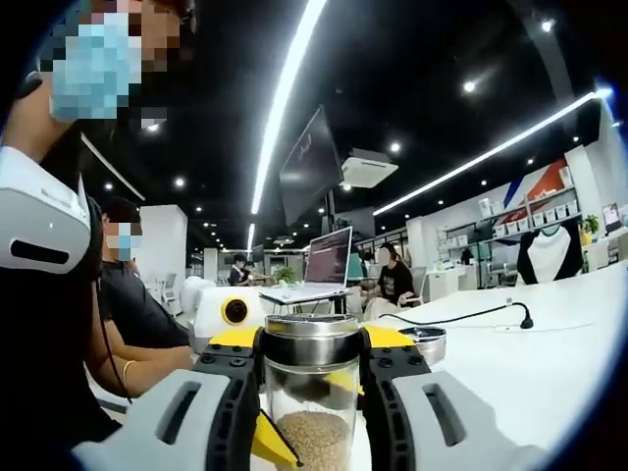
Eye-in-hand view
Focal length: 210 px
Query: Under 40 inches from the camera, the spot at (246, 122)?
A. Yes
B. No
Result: B
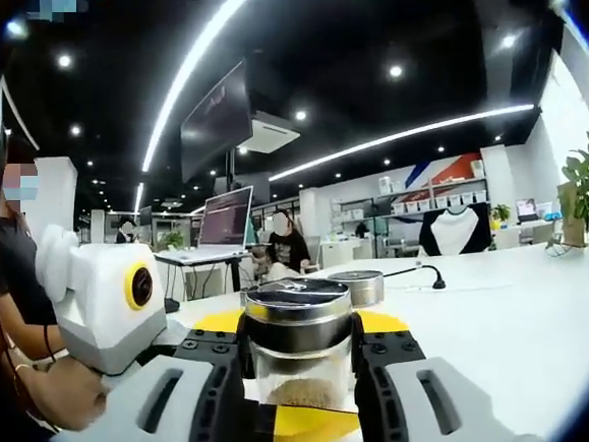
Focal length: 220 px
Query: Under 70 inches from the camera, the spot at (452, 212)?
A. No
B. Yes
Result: B
